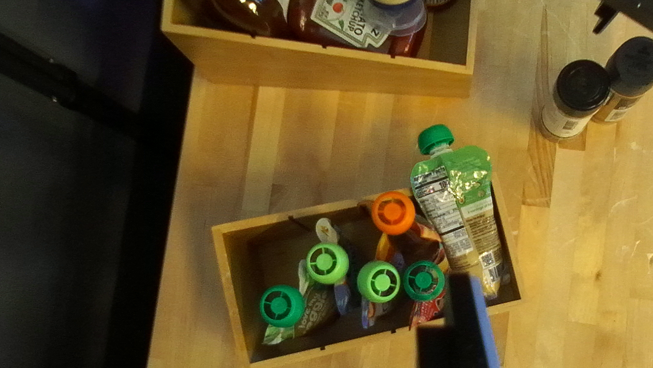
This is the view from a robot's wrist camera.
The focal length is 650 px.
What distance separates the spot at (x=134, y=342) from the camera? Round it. 0.95 m
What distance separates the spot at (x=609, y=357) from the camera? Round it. 0.58 m
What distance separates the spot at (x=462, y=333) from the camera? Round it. 0.12 m
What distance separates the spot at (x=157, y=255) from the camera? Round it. 0.98 m
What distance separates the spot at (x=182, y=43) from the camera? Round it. 0.61 m
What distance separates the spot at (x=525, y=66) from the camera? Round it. 0.66 m
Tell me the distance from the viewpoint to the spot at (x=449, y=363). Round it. 0.12 m
